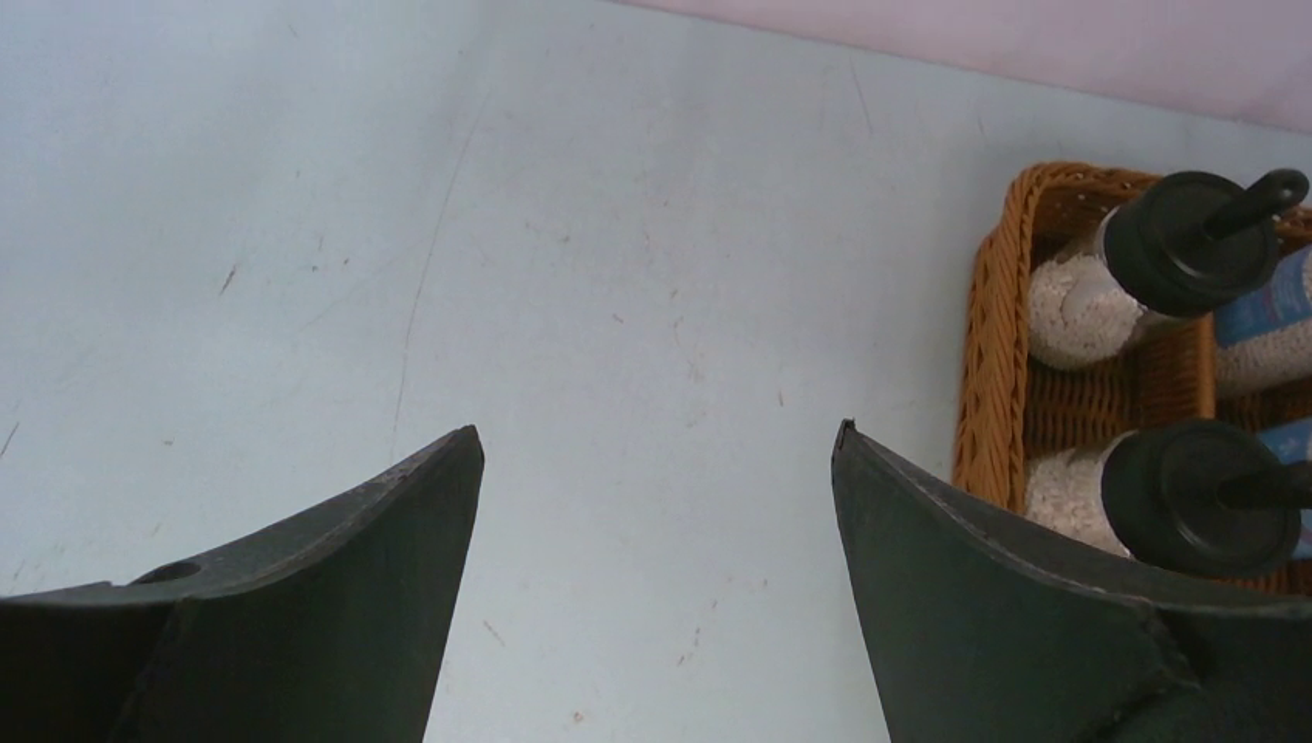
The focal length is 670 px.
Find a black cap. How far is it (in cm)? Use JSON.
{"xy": [1190, 251], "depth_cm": 28.6}
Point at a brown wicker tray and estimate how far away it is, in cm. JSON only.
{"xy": [1108, 393], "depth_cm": 38.0}
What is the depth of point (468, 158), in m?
0.427
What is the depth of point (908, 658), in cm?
10.5
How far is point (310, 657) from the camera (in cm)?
7.6
